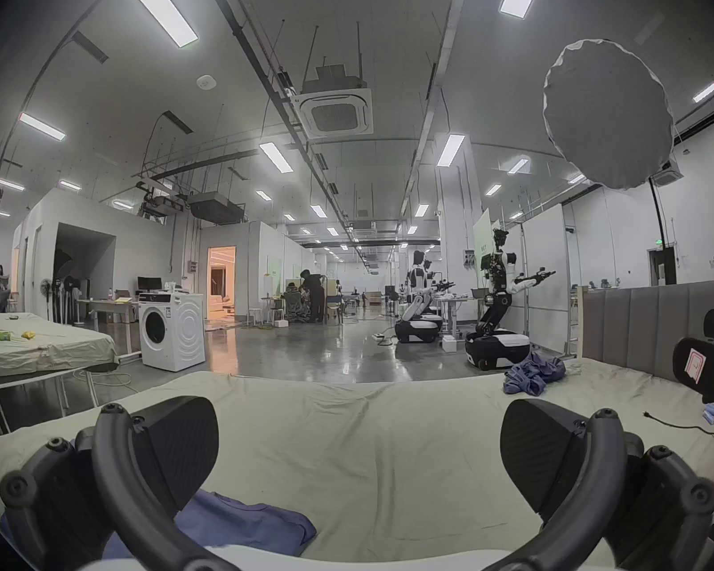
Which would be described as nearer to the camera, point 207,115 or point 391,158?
point 207,115

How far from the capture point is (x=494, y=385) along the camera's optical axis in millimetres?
856

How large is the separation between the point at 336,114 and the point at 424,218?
18.840 ft

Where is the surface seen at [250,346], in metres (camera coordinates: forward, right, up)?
(4.093, -1.854, -1.073)

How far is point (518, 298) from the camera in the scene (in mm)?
3437

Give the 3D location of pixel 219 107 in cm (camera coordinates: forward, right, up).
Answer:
(447.7, -334.9, 424.0)

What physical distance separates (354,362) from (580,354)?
2.63 m

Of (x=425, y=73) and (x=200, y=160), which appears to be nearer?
(x=425, y=73)

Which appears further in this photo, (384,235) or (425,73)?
(384,235)

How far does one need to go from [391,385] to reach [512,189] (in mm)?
9652

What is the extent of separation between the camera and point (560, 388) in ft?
2.23

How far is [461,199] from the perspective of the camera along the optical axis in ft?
20.72

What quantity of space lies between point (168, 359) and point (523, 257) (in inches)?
186.72

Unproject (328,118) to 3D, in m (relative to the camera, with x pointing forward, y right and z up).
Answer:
(3.088, -0.421, 2.393)

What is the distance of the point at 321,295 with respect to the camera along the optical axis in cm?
736.8

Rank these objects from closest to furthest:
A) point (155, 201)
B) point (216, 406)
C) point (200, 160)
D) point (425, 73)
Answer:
point (216, 406), point (425, 73), point (155, 201), point (200, 160)

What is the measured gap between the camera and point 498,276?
99.13 inches

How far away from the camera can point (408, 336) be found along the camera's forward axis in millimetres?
4208

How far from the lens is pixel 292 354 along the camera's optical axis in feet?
12.08

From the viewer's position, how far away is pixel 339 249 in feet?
28.21

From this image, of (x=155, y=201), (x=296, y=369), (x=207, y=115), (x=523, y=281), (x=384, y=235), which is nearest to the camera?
(x=523, y=281)

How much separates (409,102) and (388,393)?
6399mm

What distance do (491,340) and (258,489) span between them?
8.437ft
